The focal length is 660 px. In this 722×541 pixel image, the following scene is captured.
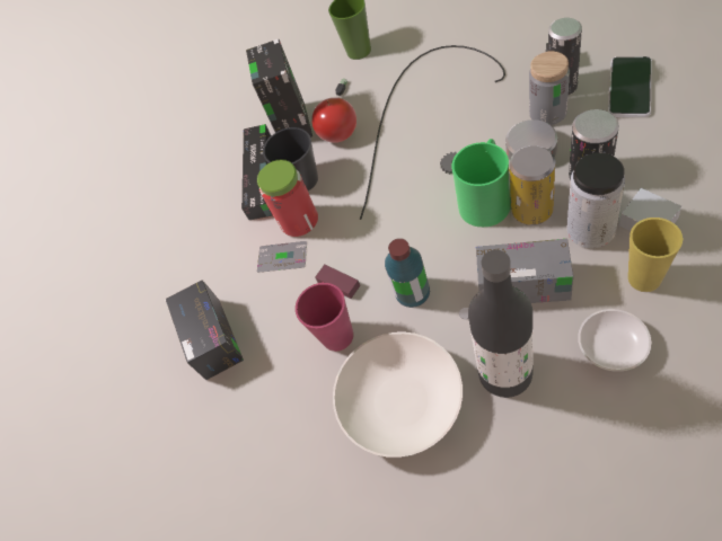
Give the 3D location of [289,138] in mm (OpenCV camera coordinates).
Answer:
(-127, -235, 1175)

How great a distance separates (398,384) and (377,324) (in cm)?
10.9

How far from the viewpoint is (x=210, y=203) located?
1.24 metres

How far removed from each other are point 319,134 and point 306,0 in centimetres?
46.0

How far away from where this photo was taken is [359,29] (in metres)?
1.29

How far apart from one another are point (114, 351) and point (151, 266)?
0.17 m

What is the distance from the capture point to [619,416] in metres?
0.88

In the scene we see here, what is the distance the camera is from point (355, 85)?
131.5 cm

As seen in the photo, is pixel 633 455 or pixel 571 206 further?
pixel 571 206

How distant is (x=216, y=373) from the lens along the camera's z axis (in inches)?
40.86

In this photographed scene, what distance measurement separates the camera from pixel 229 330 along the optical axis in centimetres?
105.6

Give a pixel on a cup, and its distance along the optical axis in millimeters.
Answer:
[653, 244], 933 millimeters

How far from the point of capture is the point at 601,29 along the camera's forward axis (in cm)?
124.7

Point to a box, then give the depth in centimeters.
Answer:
(536, 268), 93.8 centimeters

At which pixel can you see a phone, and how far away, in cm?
(631, 87), 115.0 cm

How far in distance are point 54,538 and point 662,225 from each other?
0.97m

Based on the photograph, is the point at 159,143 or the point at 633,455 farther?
the point at 159,143

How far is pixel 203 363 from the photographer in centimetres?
100.2

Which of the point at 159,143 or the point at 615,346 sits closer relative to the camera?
the point at 615,346

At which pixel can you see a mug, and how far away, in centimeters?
[487,196], 100.8 centimeters

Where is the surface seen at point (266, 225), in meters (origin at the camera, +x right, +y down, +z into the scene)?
(-0.168, -0.079, 1.177)
